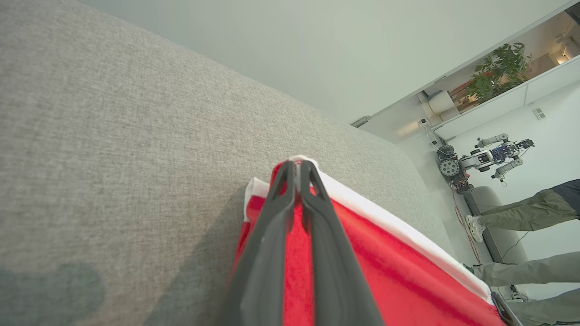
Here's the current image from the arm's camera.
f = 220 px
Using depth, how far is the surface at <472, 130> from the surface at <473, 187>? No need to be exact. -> 31 in
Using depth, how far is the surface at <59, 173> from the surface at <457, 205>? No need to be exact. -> 117 in
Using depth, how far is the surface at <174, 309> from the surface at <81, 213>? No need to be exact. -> 2 in
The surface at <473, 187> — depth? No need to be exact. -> 96 in
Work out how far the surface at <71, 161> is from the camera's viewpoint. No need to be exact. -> 3 in
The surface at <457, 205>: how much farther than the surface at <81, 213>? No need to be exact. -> 89 in
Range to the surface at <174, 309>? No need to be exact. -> 3 in
